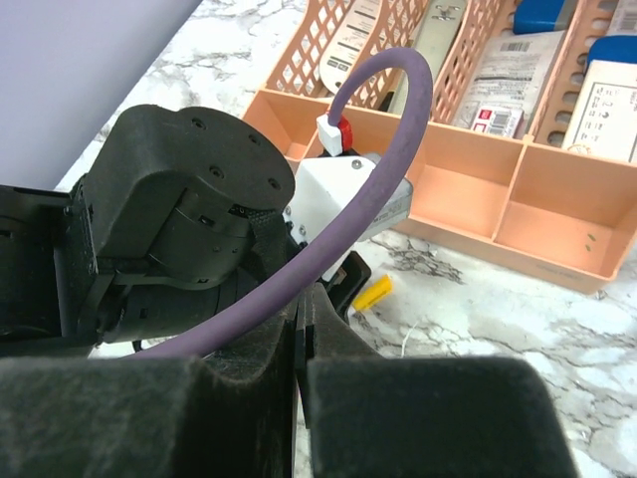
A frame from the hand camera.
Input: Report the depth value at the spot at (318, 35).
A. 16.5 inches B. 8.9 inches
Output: A
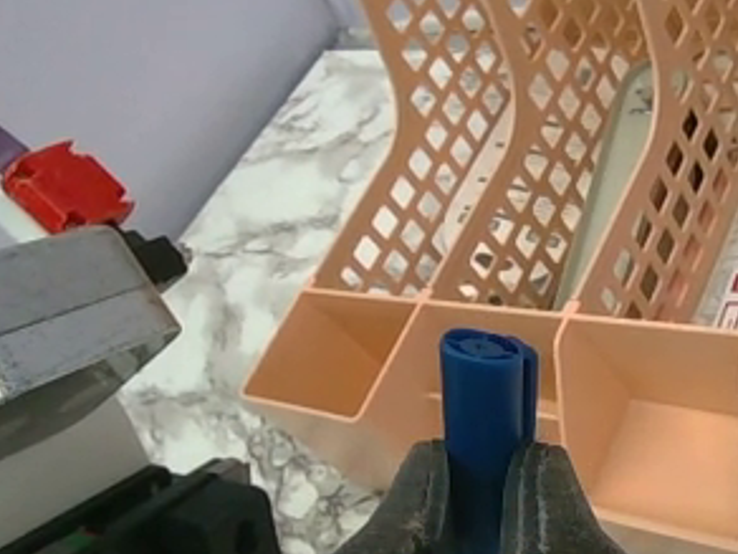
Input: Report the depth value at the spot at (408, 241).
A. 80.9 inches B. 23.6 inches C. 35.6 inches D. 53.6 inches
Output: B
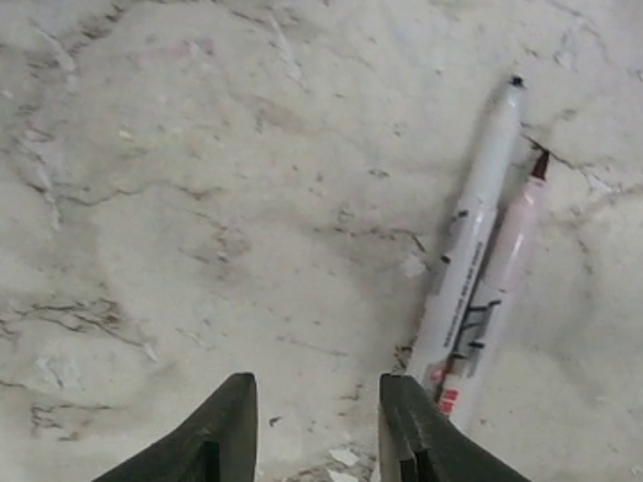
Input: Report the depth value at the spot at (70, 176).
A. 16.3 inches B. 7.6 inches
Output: B
